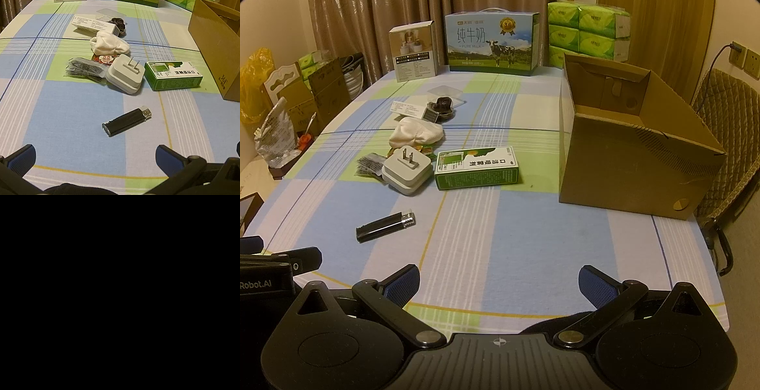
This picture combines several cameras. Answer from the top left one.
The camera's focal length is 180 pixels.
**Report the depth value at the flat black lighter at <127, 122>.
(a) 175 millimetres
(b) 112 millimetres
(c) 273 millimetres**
c

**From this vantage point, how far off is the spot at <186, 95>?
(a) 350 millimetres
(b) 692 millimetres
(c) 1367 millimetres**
a

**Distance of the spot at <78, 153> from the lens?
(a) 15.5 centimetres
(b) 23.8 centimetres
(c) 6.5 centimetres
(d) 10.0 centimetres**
b

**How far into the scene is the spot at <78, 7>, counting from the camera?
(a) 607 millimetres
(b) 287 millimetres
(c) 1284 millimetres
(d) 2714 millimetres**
a

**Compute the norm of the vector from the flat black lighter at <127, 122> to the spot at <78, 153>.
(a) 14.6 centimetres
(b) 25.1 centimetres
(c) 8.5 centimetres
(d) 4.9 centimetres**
c

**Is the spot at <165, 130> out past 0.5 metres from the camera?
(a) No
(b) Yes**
a

